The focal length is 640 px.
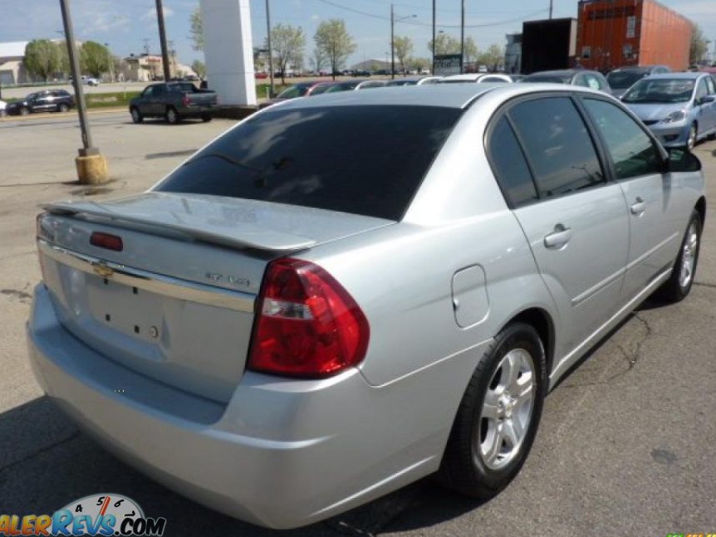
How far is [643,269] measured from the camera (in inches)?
156

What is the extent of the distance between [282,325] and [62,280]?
122cm

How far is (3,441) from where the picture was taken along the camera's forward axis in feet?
10.4

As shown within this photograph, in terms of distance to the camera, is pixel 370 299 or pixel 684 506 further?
pixel 684 506

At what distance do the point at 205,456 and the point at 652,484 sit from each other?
1.94 meters

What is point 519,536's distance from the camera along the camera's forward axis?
2453 millimetres

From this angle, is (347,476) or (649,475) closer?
(347,476)

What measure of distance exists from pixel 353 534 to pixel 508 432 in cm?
77

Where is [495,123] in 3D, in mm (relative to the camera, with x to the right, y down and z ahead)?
(605, -640, 2833)

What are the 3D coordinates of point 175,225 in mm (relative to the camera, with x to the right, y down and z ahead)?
(-614, -145, 2144)

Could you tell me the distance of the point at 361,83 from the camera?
58.4 ft

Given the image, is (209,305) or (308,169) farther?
(308,169)

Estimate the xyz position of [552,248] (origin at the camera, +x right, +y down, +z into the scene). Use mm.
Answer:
(857, -88, 2832)

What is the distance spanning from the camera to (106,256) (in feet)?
7.56

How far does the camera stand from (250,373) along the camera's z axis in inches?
76.6

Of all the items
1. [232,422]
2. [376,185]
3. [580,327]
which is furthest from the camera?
[580,327]

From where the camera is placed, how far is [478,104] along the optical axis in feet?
9.39

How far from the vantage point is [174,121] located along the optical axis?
26302 millimetres

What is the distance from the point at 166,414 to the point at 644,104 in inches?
546

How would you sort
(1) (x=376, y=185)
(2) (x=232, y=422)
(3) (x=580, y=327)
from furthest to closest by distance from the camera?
(3) (x=580, y=327), (1) (x=376, y=185), (2) (x=232, y=422)

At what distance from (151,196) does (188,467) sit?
136cm

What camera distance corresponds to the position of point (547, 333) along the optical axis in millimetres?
2909

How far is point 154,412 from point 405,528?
1108 millimetres
